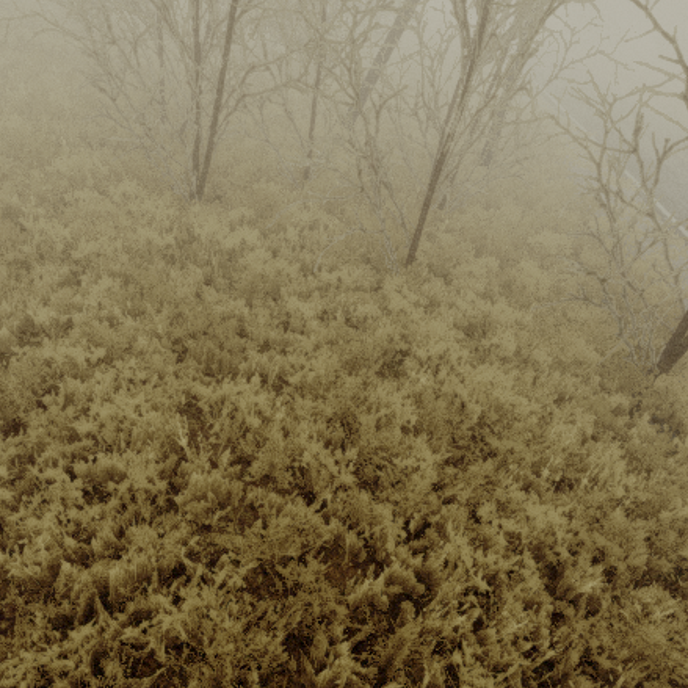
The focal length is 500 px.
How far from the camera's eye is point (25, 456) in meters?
4.44

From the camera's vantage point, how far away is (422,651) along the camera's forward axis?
3599 millimetres

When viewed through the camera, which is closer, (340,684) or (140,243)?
(340,684)

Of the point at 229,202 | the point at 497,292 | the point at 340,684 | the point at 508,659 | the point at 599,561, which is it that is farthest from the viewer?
the point at 229,202

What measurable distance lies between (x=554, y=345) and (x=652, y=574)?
306 cm

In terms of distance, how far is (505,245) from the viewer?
27.4 ft

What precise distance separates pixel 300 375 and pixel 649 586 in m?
3.80

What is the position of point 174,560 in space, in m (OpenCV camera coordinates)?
(-1.21, 1.58, 3.75)

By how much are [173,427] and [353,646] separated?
2452mm

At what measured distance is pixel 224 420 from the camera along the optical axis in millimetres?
4987

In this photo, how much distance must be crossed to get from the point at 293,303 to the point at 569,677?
4.79 meters

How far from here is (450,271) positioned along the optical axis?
810 centimetres

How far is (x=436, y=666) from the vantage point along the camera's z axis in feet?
11.3

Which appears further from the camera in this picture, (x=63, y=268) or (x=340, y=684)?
(x=63, y=268)

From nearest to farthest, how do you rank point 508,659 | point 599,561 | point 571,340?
point 508,659 → point 599,561 → point 571,340

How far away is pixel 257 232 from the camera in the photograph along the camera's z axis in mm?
7407

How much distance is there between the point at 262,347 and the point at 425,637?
3.75 m

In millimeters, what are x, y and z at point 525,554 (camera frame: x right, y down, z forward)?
(1595, 1829, 4229)

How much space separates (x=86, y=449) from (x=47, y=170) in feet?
15.7

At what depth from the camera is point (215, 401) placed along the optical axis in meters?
5.35

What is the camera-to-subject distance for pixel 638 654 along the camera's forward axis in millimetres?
3741
